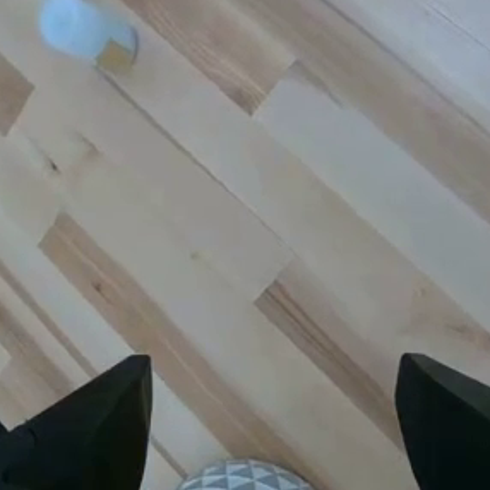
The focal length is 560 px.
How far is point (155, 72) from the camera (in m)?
0.369
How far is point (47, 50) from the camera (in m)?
0.398
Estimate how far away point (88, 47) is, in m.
0.331
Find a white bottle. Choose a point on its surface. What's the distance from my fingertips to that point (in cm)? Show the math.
Where the fingertips would meet: at (280, 380), depth ~ 10.9 cm
White bottle: at (84, 31), depth ~ 32.4 cm
Forward = object depth - fingertip depth = 32.4 - 10.9 = 21.5 cm
Right of the fingertips ~ -9.4 cm
Down from the fingertips ~ -16.7 cm
Total distance = sqrt(forward**2 + right**2 + down**2) = sqrt(21.5**2 + (-9.4)**2 + (-16.7)**2) = 28.8 cm
